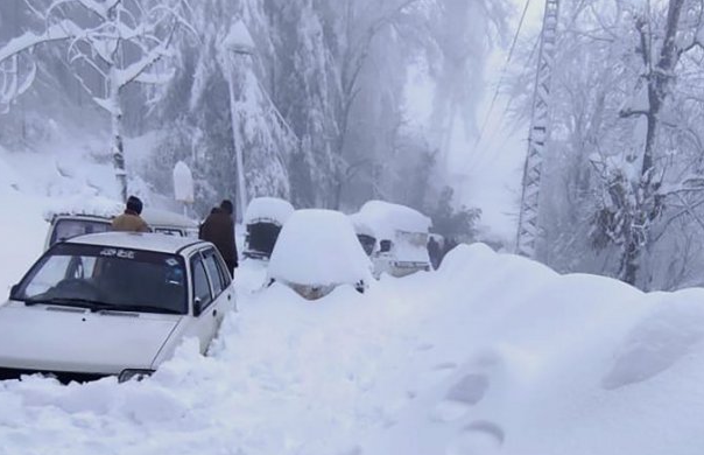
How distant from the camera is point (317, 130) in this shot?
2665 centimetres

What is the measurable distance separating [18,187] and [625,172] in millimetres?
20066

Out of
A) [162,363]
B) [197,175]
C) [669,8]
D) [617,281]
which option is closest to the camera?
[162,363]

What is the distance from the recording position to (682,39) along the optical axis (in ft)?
46.5

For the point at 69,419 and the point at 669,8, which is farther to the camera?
the point at 669,8

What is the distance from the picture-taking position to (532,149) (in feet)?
34.8

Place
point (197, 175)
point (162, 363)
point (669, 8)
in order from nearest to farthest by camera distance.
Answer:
point (162, 363)
point (669, 8)
point (197, 175)

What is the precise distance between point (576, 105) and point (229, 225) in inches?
858

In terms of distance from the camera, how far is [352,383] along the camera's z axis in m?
4.89

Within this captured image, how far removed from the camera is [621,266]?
14285 millimetres

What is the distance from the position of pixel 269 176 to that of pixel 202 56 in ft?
19.0

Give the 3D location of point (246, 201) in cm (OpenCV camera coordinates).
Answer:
(-455, -113, 2358)

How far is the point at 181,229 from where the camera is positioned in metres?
10.1

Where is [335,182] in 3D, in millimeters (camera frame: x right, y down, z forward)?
(-877, -2316, 28196)

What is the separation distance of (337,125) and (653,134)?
17118 millimetres

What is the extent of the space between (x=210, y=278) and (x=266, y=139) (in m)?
19.1

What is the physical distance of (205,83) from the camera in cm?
2353

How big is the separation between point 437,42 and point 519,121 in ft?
28.2

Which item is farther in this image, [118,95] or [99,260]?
[118,95]

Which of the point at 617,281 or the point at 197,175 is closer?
the point at 617,281

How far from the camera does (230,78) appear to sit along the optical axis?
23282 mm

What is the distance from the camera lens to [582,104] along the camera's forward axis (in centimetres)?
2563

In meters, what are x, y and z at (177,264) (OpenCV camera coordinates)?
(-1.59, 0.33, 4.99)
